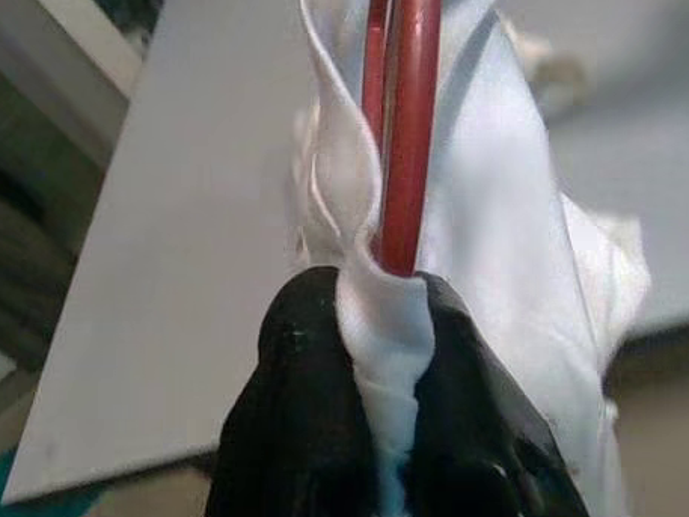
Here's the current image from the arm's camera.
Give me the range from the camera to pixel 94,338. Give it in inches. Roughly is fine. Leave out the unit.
17
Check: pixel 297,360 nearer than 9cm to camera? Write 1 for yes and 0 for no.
1
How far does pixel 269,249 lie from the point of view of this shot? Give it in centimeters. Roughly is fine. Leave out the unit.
39
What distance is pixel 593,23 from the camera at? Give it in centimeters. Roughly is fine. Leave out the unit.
38
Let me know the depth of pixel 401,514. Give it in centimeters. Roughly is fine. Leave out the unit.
6
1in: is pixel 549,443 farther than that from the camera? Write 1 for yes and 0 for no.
1
